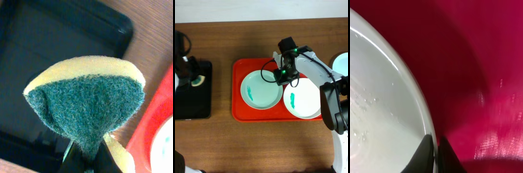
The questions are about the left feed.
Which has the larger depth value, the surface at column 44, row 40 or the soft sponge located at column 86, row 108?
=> The farther one is the surface at column 44, row 40.
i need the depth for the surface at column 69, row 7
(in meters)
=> 0.255 meters, roughly.
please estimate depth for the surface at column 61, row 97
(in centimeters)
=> The surface at column 61, row 97 sits about 6.9 centimeters away.
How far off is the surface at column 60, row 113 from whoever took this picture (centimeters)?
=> About 7.2 centimeters from the camera.
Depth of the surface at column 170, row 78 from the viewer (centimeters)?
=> That's 28.6 centimeters.
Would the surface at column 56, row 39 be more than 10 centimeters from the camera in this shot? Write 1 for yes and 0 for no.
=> 1
